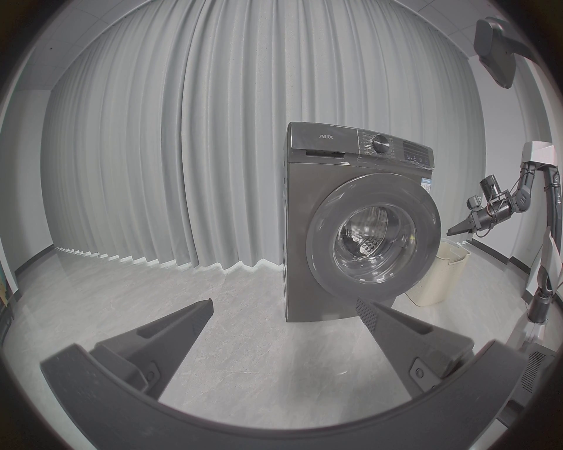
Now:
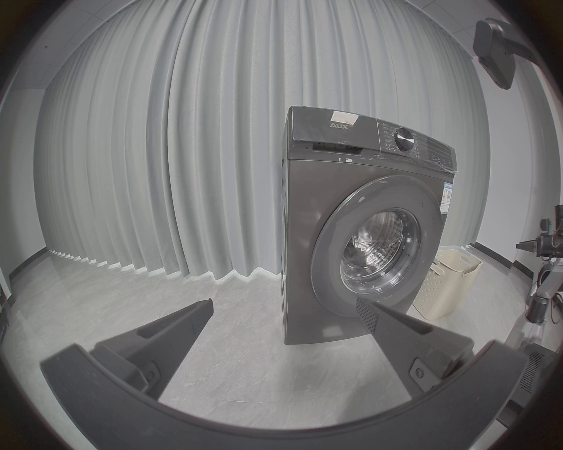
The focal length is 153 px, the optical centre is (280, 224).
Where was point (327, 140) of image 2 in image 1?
[318, 148]
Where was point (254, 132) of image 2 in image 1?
[259, 136]
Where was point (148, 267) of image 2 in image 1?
[159, 259]
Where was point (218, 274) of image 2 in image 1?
[226, 264]
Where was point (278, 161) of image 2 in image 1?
[280, 162]
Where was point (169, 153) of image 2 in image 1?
[183, 155]
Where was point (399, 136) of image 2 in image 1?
[376, 142]
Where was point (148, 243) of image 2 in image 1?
[161, 236]
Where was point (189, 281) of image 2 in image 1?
[199, 271]
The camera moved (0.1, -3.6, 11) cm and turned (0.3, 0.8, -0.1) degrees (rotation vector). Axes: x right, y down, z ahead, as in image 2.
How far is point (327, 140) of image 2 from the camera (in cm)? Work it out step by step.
Match in image 1: (318, 148)
Lens distortion: too large to triangulate
Depth ≈ 29.1 cm
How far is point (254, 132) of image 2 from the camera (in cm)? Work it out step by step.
Match in image 1: (259, 136)
Lens distortion: too large to triangulate
Depth ≈ 74.3 cm
